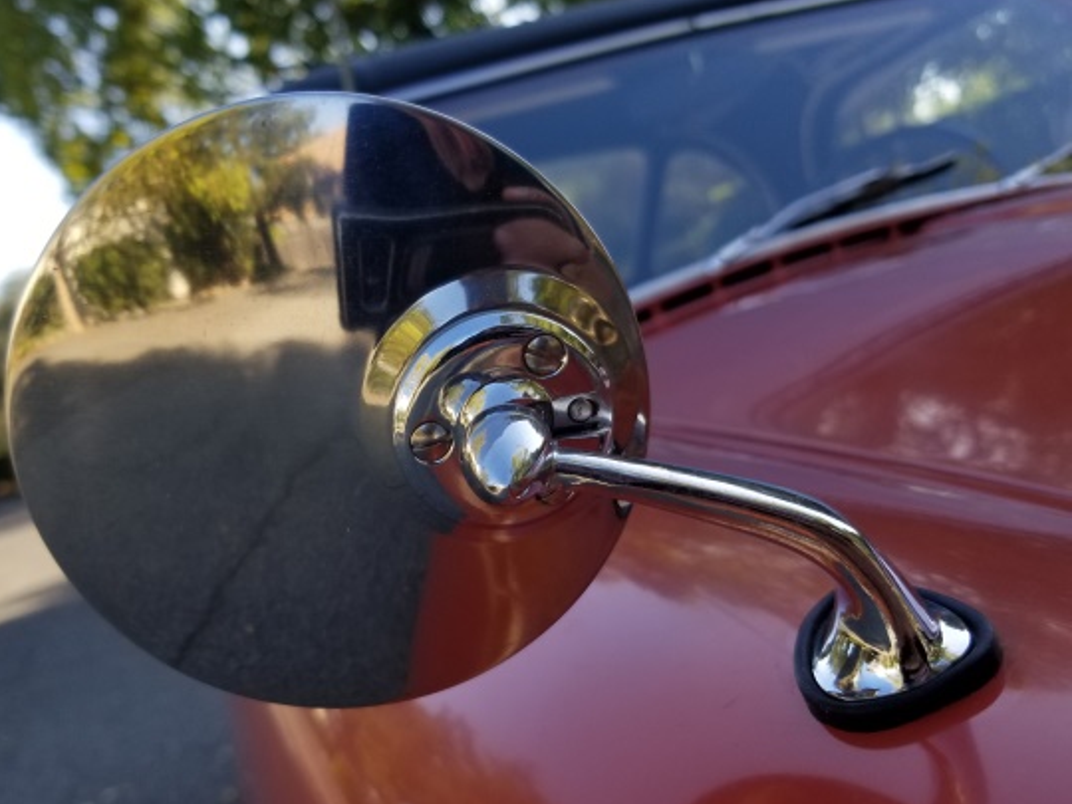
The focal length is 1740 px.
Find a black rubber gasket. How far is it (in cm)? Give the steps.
Location: (910, 697)
Edge pixels: (799, 687), (999, 658)
Apparent span = √((999 − 799)² + (687 − 658)²) = 202 px
Actual span ≈ 4.2 cm
Distance from the camera = focal length × actual span / apparent span = 1740 × 4.2 / 202 = 36.2 cm
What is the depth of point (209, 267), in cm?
34.7
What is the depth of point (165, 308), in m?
0.350
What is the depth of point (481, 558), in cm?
35.4
